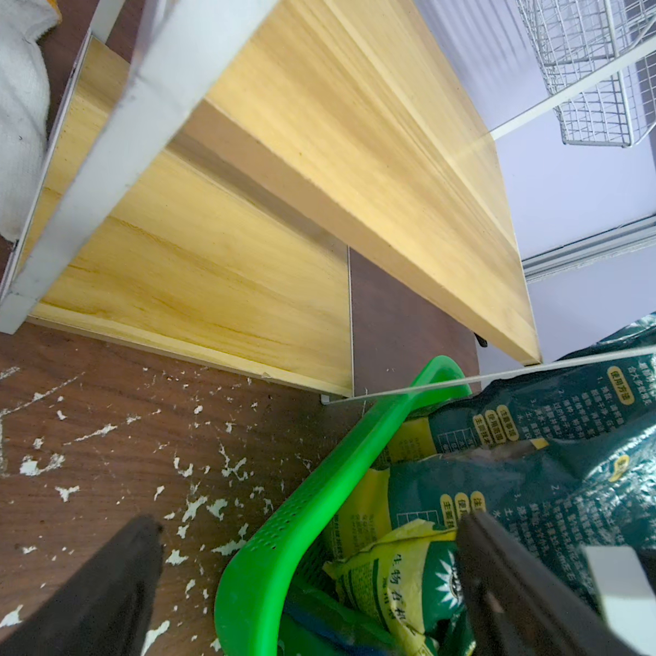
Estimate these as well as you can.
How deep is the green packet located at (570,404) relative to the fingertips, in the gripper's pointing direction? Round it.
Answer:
0.15 m
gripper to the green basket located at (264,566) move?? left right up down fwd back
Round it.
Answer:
Left by 0.02 m; down by 0.11 m; forward by 0.06 m
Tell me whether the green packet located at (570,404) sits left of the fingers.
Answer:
No
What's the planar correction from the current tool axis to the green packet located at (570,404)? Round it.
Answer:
Right by 0.19 m; down by 0.08 m
